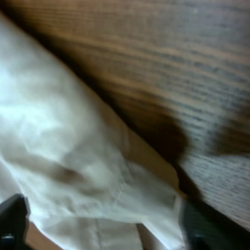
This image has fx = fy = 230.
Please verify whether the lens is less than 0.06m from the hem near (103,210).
no

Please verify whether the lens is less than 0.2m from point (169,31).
yes

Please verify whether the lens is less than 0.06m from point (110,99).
no

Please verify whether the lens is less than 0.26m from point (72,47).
yes

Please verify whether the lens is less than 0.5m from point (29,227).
yes

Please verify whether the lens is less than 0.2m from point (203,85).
yes

